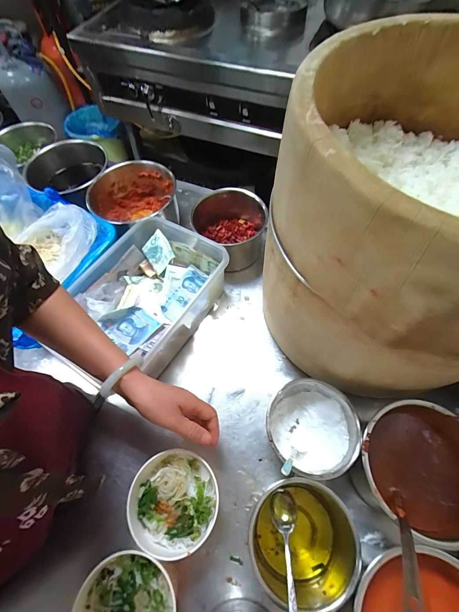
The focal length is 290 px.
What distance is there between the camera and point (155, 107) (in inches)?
53.06

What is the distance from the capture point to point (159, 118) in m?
1.38

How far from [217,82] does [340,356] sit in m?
1.24

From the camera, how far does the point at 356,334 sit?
33.4 centimetres

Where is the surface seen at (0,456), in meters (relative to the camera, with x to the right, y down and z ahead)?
(-0.154, 0.101, 0.198)

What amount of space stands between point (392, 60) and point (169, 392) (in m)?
0.50

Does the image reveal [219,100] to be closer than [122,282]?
No

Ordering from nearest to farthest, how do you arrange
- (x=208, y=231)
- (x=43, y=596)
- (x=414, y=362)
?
(x=414, y=362)
(x=43, y=596)
(x=208, y=231)

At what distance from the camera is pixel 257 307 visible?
60.9cm

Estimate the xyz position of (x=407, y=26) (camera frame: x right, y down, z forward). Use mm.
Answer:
(213, -334, 352)

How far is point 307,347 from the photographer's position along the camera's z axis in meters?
0.44

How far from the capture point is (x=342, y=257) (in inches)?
10.40

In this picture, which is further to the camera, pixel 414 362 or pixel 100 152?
pixel 100 152

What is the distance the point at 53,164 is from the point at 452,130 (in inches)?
31.44

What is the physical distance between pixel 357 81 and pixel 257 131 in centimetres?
95.4

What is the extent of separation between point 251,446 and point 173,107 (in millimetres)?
1427

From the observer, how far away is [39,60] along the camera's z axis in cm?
158.6

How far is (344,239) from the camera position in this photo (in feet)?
0.82

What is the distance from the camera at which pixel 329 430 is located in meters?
0.46

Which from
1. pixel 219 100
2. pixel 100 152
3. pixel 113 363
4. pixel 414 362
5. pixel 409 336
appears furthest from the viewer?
pixel 219 100

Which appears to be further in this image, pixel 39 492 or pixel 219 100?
pixel 219 100

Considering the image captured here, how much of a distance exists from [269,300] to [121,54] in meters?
1.41

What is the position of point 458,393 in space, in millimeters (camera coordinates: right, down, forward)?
(407, 155, 525)
